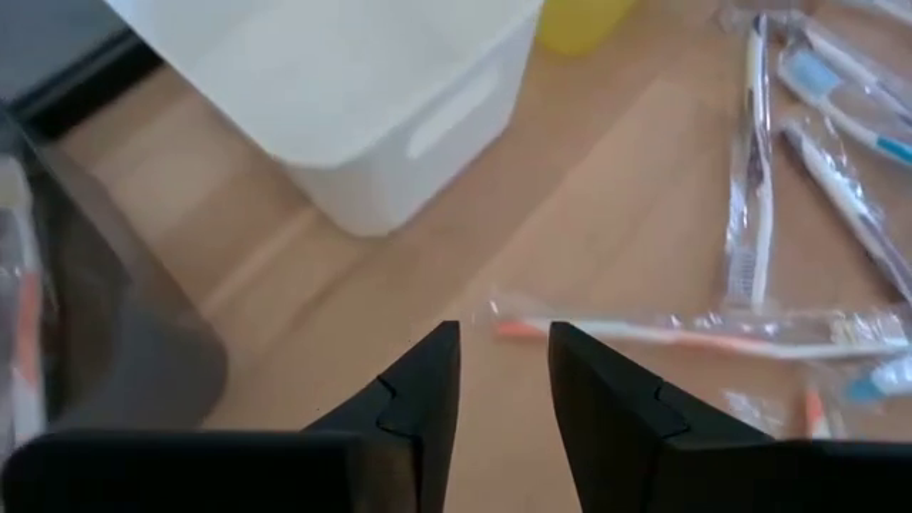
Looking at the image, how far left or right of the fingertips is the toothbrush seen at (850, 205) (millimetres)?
right by 183 mm
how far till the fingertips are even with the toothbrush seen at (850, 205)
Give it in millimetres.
about 127 mm
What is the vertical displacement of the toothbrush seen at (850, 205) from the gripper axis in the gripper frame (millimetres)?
up by 4 mm
